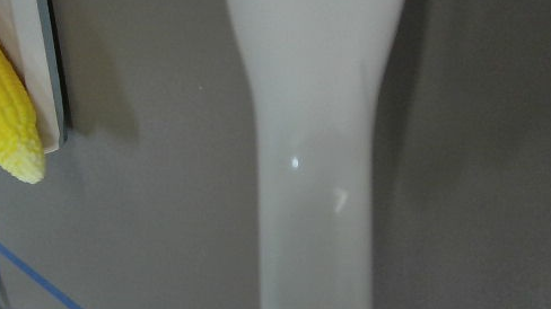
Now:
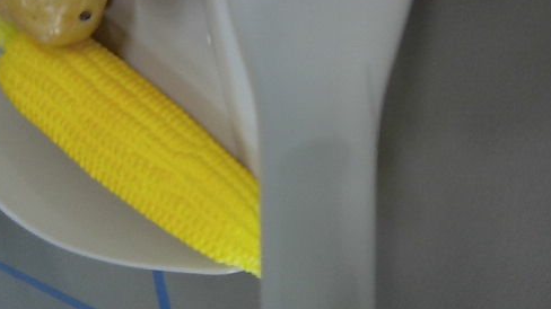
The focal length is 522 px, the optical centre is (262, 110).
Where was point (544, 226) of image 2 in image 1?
[194, 155]
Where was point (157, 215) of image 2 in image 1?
out of view
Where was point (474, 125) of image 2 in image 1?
[154, 67]
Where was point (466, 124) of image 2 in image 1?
[150, 66]
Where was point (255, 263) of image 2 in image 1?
out of view
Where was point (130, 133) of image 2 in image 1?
out of view
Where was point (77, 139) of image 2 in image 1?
out of view
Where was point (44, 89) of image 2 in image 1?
out of view
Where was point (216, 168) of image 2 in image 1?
out of view
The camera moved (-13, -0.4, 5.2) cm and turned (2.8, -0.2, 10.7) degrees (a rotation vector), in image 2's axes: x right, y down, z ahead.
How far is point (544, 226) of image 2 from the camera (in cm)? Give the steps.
Same point in image 1: (194, 155)
Lens distortion: small
Corrected for the turn = (194, 155) rotated by (-2.8, 0.2, -10.7) degrees = (207, 192)
Disparity in x = 207 - 544 = -337 px
Pixels from centre = 207 - 262 = -55 px
Depth = (focal length * move right - pixels from centre * move ahead) / disparity = (522 * (-13) - (-55) * 5.2) / (-337) = (-6786 - (-286)) / (-337) = -6500 / (-337) = 19.3 cm
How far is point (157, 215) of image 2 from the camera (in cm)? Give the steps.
Same point in image 1: out of view, so can't triangulate
Estimated depth: about 23.0 cm
